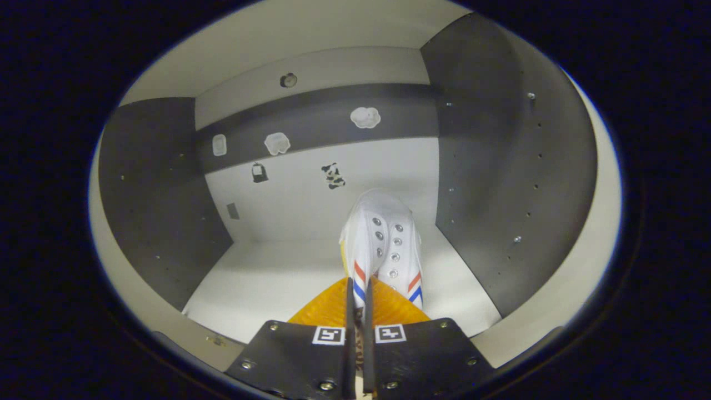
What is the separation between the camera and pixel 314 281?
0.397 m

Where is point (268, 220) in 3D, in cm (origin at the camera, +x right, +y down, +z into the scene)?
(-30.5, 6.2, 55.9)

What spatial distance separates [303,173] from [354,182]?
15.0 cm

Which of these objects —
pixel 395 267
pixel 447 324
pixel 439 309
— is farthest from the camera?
pixel 439 309

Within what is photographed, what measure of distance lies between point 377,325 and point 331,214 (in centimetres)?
49.5

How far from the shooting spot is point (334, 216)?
552 mm

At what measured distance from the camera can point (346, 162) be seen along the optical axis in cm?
46.6

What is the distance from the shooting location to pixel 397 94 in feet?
1.186

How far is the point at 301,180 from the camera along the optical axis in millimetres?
490

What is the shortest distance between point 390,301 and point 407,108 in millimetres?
466

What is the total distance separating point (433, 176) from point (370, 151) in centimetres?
20.4

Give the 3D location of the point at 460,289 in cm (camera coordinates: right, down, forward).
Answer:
(23.1, 21.6, 30.5)

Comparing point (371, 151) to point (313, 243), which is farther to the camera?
point (313, 243)

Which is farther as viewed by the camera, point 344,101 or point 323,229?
point 323,229

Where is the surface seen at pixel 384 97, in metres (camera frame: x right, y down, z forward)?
(0.069, -0.304, 0.368)

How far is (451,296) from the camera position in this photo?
296 millimetres

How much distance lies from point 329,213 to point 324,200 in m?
0.053

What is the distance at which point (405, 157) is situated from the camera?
0.457 metres

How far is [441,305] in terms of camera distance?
0.281 m

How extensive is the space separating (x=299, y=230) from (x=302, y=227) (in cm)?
1.9

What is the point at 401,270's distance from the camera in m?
0.134

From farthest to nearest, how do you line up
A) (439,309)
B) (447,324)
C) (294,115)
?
(294,115) > (439,309) > (447,324)

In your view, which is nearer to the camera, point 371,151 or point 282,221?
point 371,151
